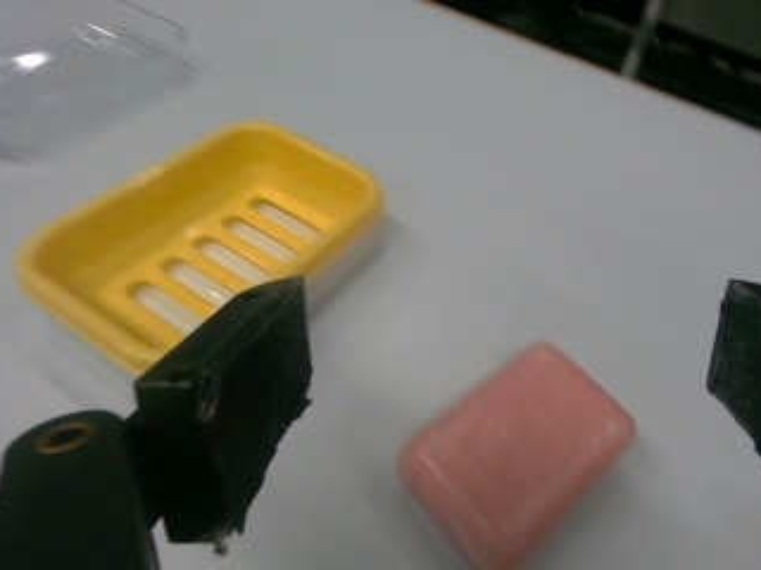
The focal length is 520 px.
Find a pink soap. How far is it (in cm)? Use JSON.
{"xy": [517, 452], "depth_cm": 17.3}
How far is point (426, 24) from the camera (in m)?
0.432
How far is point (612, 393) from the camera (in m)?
0.228
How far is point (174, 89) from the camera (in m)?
0.327
